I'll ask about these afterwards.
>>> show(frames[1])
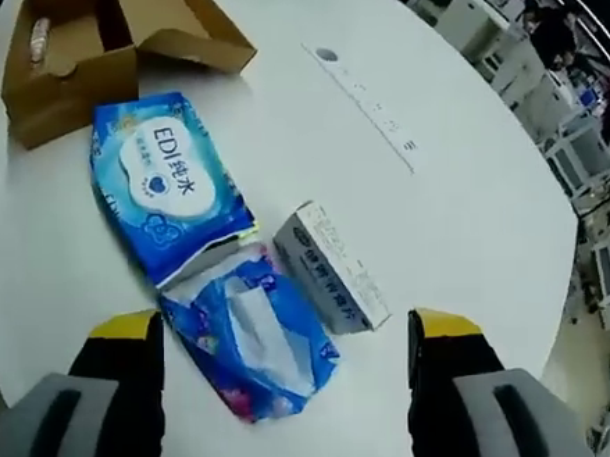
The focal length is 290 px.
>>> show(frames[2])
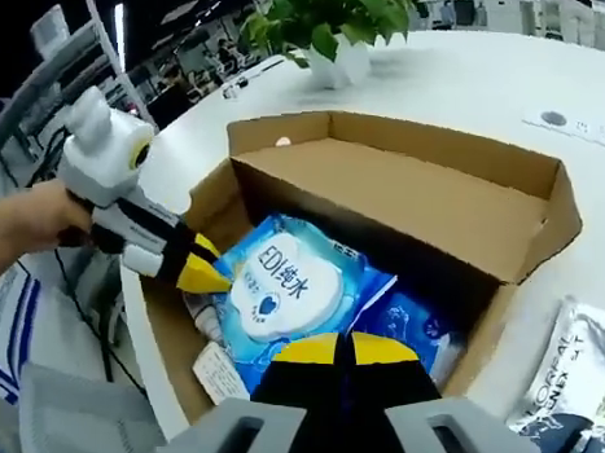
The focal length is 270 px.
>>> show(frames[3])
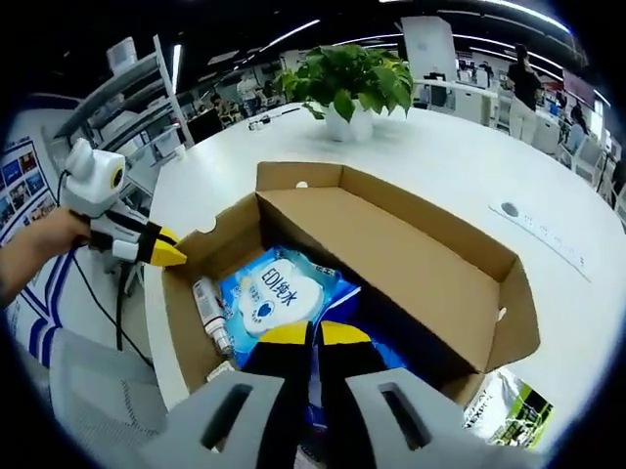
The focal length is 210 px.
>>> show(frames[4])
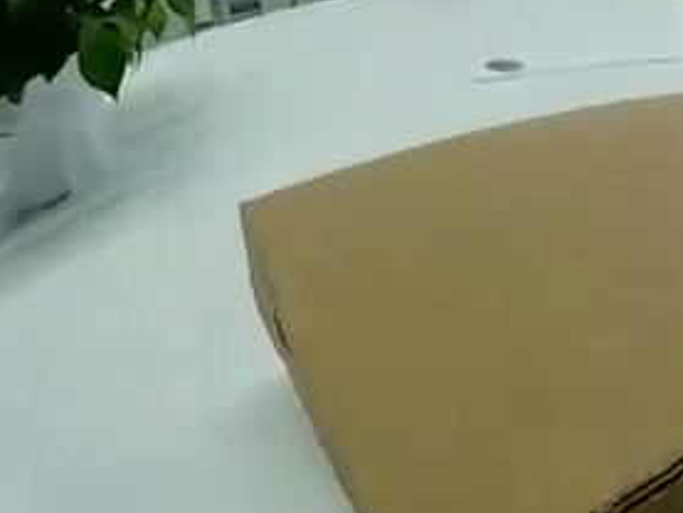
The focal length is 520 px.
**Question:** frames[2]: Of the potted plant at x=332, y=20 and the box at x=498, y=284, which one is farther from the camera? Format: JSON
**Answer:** {"answer": "potted plant"}

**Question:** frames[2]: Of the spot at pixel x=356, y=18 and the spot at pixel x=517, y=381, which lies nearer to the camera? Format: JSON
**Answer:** {"answer": "spot at pixel x=517, y=381"}

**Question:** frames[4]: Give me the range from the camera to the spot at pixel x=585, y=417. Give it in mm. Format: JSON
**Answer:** {"answer_mm": 95}

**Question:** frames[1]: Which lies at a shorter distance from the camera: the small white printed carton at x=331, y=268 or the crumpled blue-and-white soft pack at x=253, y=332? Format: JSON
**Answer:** {"answer": "crumpled blue-and-white soft pack"}

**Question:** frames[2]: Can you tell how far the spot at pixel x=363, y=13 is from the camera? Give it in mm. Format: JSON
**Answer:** {"answer_mm": 399}

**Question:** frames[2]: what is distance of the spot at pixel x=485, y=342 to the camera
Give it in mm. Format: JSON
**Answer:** {"answer_mm": 77}

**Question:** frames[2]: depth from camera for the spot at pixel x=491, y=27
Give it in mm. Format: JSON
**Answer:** {"answer_mm": 1725}

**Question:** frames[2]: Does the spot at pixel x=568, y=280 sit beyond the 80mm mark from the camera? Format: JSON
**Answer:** {"answer": true}

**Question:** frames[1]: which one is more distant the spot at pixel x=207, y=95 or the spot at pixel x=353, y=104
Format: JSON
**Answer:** {"answer": "spot at pixel x=353, y=104"}

